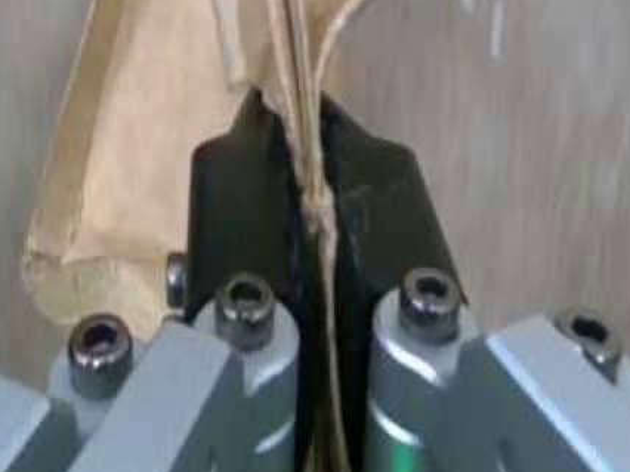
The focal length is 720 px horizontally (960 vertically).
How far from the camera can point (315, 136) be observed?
119 mm

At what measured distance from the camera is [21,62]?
0.366 metres

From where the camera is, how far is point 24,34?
37.1 cm

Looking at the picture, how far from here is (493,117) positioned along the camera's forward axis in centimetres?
40.4

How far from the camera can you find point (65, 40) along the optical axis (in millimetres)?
374

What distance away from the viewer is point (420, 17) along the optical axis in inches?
16.51

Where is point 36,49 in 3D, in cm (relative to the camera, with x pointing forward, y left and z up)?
(36.9, 15.0, 7.5)

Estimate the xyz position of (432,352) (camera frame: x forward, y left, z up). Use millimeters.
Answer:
(94, -14, -11)

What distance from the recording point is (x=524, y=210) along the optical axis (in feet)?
1.276

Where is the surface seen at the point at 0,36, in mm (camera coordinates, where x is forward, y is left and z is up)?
(368, 170, 81)

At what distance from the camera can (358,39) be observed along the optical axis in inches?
16.00

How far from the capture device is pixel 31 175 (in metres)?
0.346
